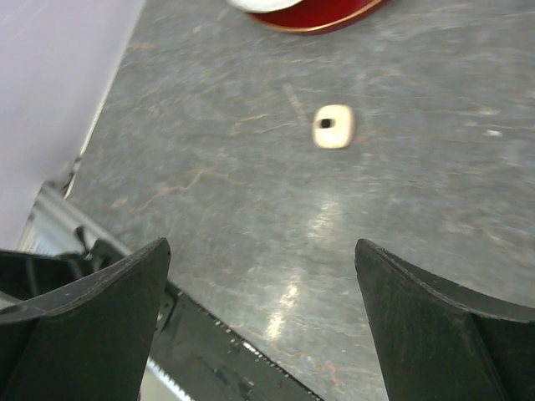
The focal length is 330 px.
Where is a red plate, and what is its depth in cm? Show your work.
Pixel: (313, 17)
Opposite edges: (252, 17), (363, 17)
Apparent size = 363 - 252 = 111 px
Actual size ≈ 15.3 cm
Depth = focal length * actual size / apparent size = 330 * 15.3 / 111 = 45.5 cm
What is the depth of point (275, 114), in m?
0.450
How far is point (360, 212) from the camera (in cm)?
38.7
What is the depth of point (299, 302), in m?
0.406
